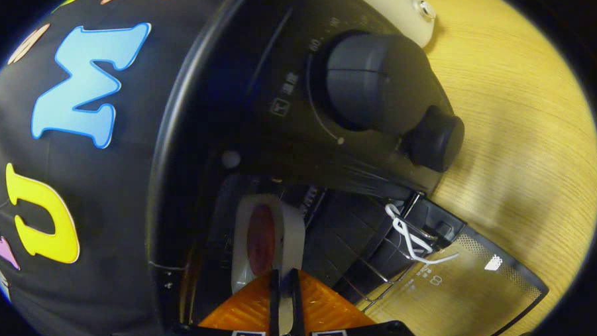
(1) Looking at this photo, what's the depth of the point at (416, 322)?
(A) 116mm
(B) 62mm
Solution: A
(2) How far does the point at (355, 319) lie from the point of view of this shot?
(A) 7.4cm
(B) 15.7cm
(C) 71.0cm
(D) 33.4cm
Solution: A
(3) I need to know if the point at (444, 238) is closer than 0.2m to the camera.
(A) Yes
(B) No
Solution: A
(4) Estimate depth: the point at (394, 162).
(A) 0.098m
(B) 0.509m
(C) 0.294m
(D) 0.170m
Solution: A
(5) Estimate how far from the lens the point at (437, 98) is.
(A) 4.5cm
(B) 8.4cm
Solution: B
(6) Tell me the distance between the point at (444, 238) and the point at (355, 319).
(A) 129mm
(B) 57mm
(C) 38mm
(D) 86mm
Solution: D
